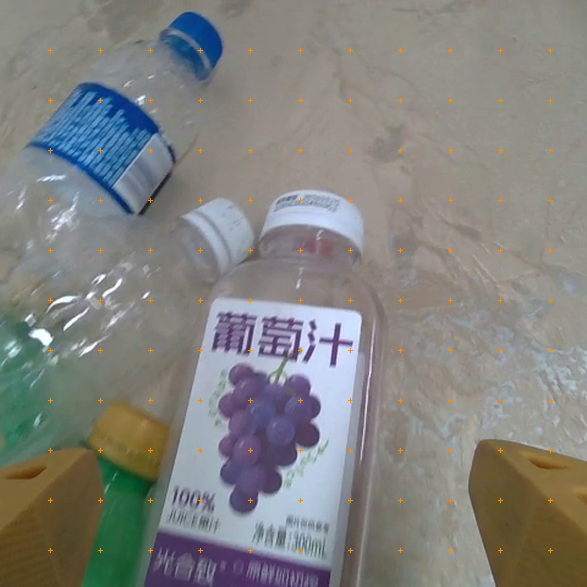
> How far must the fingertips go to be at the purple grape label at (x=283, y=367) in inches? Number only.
2.4
